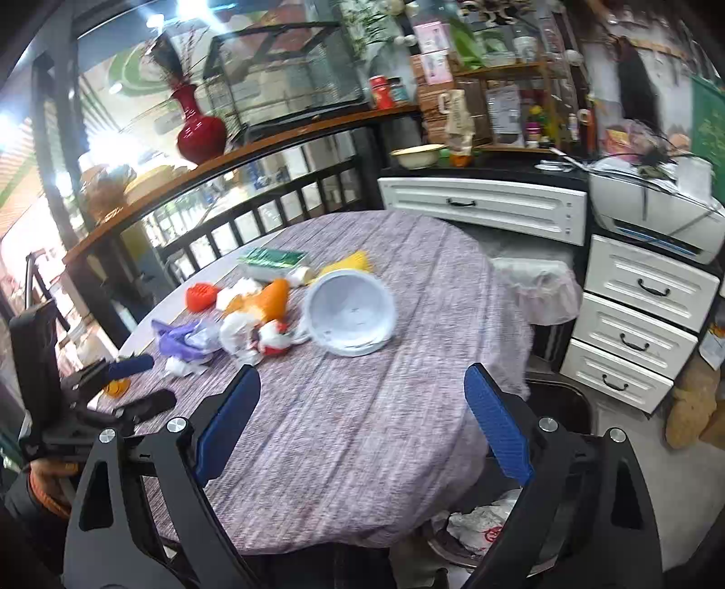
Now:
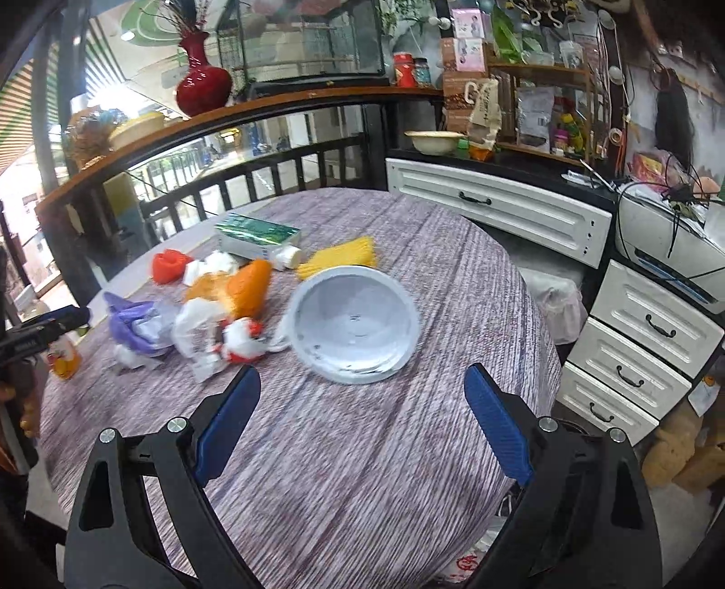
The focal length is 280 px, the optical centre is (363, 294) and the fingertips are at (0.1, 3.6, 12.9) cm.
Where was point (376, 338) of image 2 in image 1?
[371, 322]
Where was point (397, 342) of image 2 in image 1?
[385, 322]
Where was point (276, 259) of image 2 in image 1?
[291, 278]
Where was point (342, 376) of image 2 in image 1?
[348, 351]
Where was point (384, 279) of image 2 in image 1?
[369, 276]
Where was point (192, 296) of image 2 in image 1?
[229, 312]
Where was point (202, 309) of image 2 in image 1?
[240, 319]
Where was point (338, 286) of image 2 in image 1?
[338, 287]
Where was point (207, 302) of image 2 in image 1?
[242, 314]
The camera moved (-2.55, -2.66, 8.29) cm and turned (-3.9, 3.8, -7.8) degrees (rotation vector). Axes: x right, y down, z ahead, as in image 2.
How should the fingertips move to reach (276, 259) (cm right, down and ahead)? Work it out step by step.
In image 1: (291, 278)
Lens distortion: too large to triangulate
Depth by eye ≈ 34.2 cm
Right of the camera ≈ -11.1 cm
Down from the camera ≈ -4.4 cm
Offset = (right, down, depth) - fingertips = (-11.1, -4.4, 34.2) - (0.1, 3.6, 12.9) = (-11.2, -8.0, 21.3) cm
Between the fingers? no
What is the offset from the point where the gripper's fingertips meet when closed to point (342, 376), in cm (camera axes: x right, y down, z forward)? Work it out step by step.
In image 1: (348, 351)
Lens distortion: small
With the camera's turn undone = (348, 351) rotated by (3.9, -3.8, 7.8) degrees = (323, 328)
Disparity in y = 328 - 376 = -48 px
Pixels from centre = 328 - 294 = 34 px
Depth = (focal length · move down - pixels from centre · move ahead) / disparity = (280 · (-2.66) - 34 · 8.29) / (-48) = (-744.8 - 281.86) / (-48) = -1026.66 / (-48) = 21.4 cm
Right of the camera ≈ -1.6 cm
Down from the camera ≈ 6.6 cm
Offset = (right, down, depth) - fingertips = (-1.6, 6.6, 21.4) - (0.1, 3.6, 12.9) = (-1.7, 3.0, 8.5) cm
Between the fingers? no
